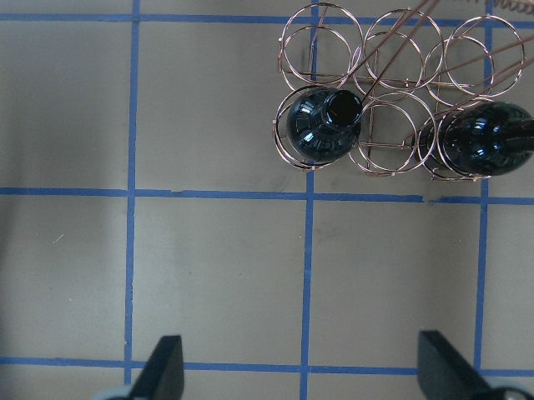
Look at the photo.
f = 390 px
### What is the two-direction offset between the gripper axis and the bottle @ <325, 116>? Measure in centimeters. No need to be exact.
Go 3 centimeters right and 11 centimeters up.

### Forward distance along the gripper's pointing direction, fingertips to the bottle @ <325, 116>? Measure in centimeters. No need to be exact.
Approx. 12 centimeters.

